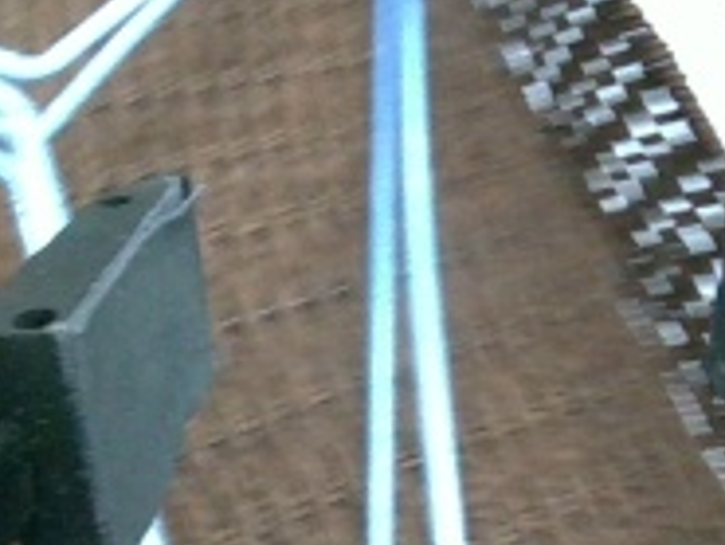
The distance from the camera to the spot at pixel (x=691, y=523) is 0.234 metres.
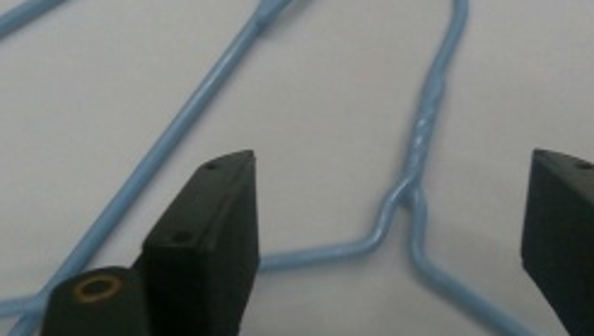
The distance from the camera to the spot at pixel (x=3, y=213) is 0.162 metres.
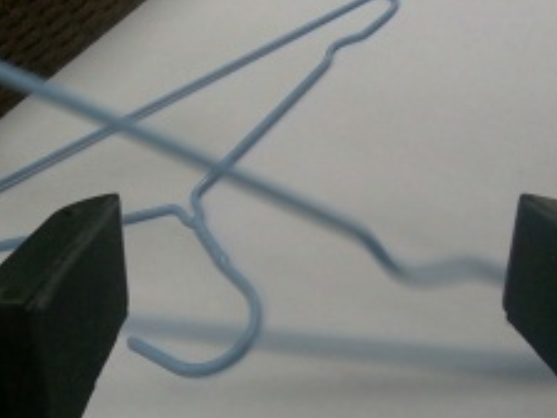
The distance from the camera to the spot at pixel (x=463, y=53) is 0.321 metres.
